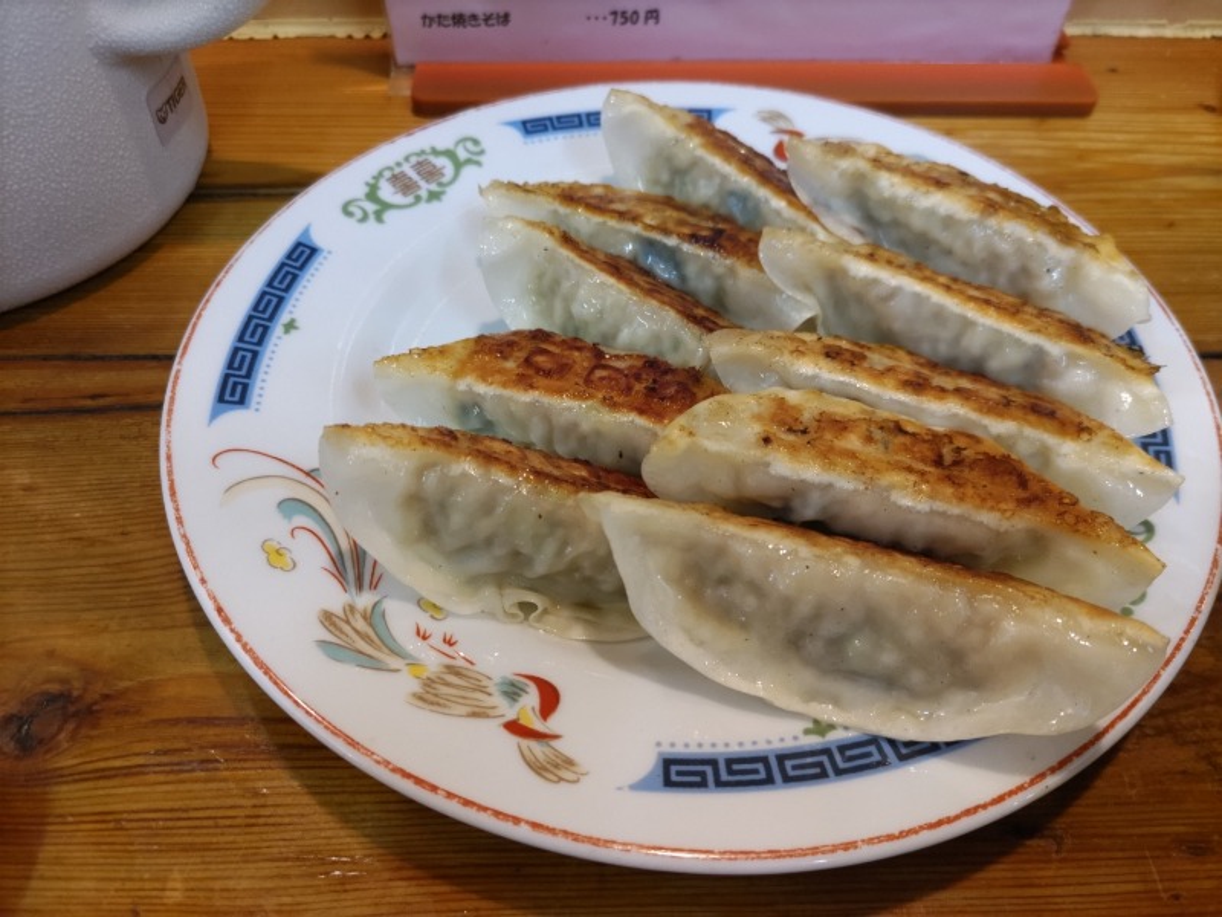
the wooden menu stand or the gyoza dumpling at pixel x=871, y=627 in front = The gyoza dumpling.
line length the gyoza dumpling at pixel x=871, y=627 to the wooden menu stand at pixel x=796, y=77 = 9 inches.
the surface at x=488, y=726 camera range = 8 inches.
lens-to-surface at x=1089, y=685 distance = 8 inches.
